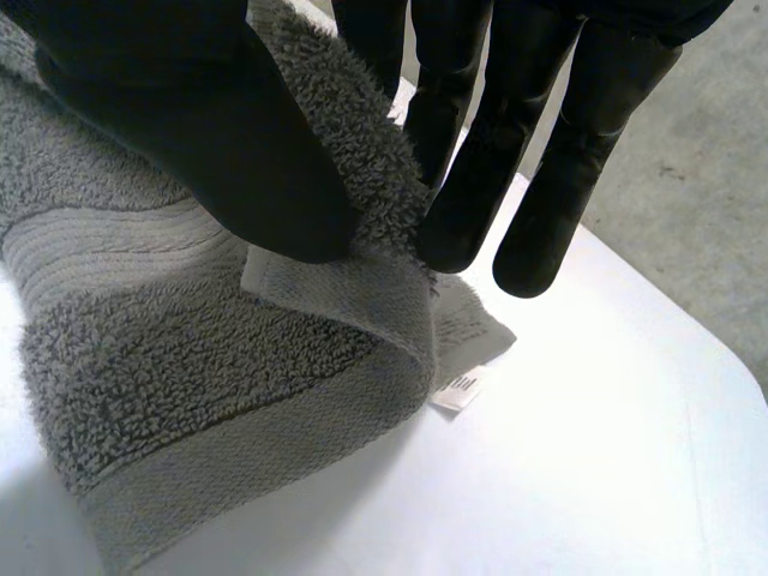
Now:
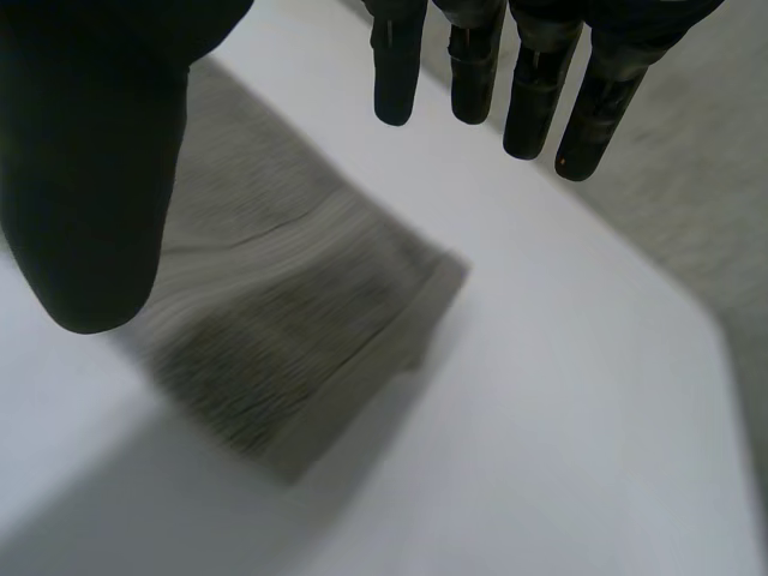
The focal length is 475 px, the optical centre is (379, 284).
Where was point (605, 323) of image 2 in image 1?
[645, 376]
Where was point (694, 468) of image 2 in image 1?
out of view
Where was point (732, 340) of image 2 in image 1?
[767, 390]
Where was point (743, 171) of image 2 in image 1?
out of view
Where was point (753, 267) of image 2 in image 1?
out of view
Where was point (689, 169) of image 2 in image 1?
[718, 206]
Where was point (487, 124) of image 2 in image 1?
hidden
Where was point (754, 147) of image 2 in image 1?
out of view
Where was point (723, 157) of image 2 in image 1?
[755, 194]
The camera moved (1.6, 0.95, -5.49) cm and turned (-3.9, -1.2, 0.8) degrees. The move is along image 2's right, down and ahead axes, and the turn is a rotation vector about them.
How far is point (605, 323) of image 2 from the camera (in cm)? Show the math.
In image 1: (645, 376)
Lens distortion: small
Without the rotation = (645, 376) rotated by (3.9, 1.2, -0.8) degrees = (656, 340)
Shift in x = 656 − 605 = 51 px
Pixels from centre = 656 − 379 = 277 px
Depth = (focal length × move right − pixels from centre × move ahead) ÷ shift = (475 × 1.6 − 277 × (-5.49)) ÷ 51 = (760 − (-1520.73)) ÷ 51 = 2280.73 ÷ 51 = 44.7 cm
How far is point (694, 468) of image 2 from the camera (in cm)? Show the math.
In image 1: out of view, so can't triangulate
Estimated depth ≈ 36.2 cm
